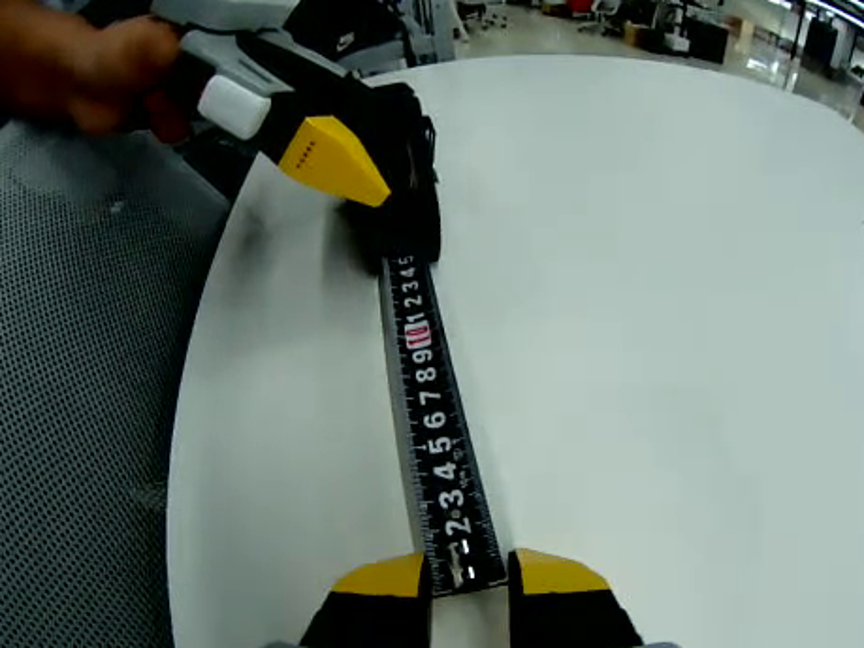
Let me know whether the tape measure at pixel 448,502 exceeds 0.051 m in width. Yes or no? No.
